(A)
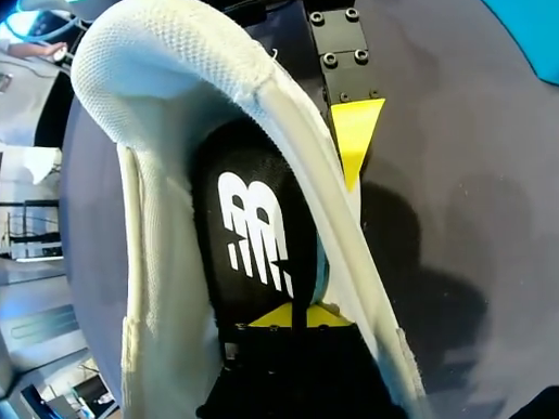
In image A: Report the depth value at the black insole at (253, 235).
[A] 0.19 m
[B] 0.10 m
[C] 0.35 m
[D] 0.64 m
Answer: B
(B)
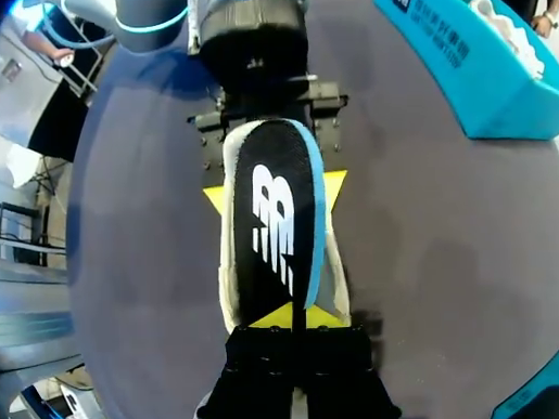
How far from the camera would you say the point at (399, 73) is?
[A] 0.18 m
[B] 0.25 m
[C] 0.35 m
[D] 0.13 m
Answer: B
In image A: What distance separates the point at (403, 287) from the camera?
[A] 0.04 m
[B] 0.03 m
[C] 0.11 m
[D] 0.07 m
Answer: C
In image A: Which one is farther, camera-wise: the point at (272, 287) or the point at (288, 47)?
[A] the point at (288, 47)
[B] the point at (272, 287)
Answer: A
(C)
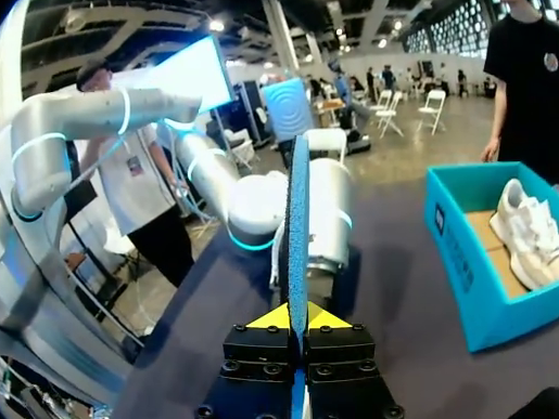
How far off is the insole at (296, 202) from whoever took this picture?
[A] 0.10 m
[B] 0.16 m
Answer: A
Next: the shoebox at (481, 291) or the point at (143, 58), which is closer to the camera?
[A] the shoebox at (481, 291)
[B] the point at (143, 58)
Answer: A
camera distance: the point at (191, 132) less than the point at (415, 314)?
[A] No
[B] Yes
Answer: A
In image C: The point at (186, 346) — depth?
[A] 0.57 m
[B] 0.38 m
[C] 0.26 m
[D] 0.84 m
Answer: B
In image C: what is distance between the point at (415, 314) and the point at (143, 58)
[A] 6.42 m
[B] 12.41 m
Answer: A
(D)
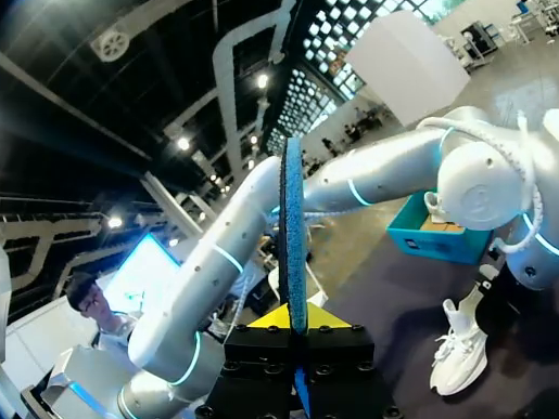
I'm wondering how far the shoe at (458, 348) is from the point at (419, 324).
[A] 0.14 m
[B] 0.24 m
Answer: B
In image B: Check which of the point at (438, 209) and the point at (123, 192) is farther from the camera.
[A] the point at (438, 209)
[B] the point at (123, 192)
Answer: B
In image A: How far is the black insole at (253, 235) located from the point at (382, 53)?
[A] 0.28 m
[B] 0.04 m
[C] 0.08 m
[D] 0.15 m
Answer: D
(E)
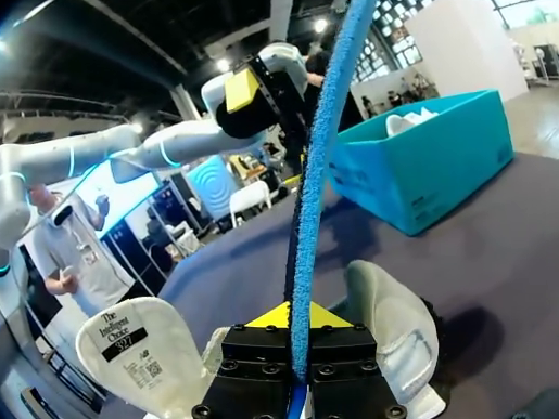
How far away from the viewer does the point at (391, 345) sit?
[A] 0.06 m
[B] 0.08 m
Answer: B
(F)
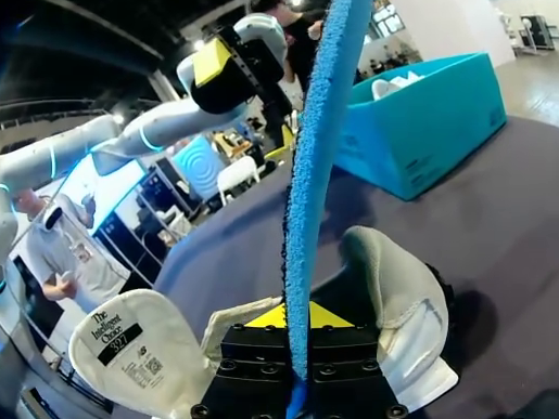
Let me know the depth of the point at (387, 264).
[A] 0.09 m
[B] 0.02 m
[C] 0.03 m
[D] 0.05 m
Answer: A
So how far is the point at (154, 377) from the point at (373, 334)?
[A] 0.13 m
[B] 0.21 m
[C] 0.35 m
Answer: A
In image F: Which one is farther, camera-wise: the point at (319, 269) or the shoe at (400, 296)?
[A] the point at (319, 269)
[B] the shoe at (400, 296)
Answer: A
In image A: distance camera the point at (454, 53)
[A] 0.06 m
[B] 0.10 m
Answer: B
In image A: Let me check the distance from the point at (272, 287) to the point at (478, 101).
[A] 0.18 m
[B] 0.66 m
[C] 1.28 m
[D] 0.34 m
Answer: A
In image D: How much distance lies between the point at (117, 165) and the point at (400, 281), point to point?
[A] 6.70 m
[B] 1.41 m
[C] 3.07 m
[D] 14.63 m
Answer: A
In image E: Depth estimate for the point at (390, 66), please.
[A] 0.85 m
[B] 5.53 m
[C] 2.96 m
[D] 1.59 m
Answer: B
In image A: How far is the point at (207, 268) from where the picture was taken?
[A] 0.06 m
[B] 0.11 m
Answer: B
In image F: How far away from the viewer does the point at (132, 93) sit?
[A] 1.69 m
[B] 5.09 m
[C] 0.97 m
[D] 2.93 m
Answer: B
